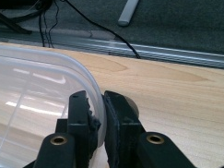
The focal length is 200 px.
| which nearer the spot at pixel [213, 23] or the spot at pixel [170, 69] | the spot at pixel [170, 69] |
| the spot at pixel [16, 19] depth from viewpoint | 139.6 cm |
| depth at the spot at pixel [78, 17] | 140.7 cm |
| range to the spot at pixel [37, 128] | 23.0 cm |
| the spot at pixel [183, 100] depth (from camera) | 23.9 cm |
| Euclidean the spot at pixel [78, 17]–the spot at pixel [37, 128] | 129.3 cm |
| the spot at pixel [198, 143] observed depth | 21.0 cm |
